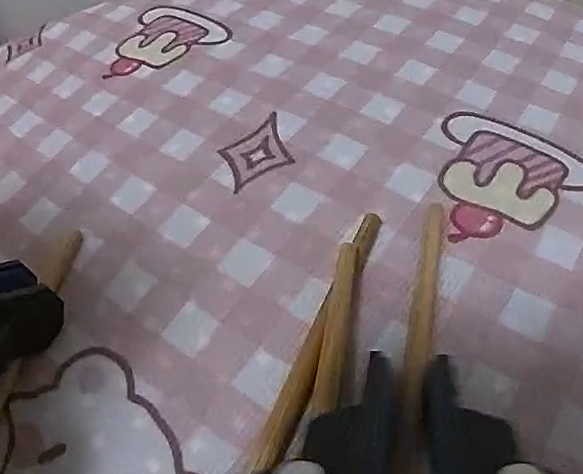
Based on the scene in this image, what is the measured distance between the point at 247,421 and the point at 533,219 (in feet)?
0.31

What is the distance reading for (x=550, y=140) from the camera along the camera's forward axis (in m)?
0.16

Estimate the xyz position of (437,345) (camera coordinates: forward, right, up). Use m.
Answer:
(0.129, 0.035, -0.026)

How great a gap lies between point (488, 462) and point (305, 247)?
8.2 centimetres

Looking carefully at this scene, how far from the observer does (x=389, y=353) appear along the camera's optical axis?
130mm

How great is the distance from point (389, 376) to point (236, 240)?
63 mm

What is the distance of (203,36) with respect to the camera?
0.22m

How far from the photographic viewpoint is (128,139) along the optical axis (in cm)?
18.6

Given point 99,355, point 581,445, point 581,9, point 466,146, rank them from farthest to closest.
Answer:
point 581,9 > point 466,146 > point 99,355 > point 581,445

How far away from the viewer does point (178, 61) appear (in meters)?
0.21

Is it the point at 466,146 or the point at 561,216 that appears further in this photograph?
the point at 466,146

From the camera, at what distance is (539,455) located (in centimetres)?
10.9

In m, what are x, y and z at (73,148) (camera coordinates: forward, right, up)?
(0.187, -0.080, 0.031)

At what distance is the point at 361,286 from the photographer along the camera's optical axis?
14.2cm

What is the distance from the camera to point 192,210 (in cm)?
16.4

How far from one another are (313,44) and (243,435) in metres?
0.15

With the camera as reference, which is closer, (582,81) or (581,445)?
(581,445)

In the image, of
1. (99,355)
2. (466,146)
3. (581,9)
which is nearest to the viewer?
(99,355)

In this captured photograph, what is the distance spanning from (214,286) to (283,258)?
20mm

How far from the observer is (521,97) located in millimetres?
177

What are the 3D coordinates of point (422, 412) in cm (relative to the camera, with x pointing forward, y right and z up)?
(11.5, 2.8, -3.9)

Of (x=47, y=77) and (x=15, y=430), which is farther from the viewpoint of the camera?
(x=47, y=77)

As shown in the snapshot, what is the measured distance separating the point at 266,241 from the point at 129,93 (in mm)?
92
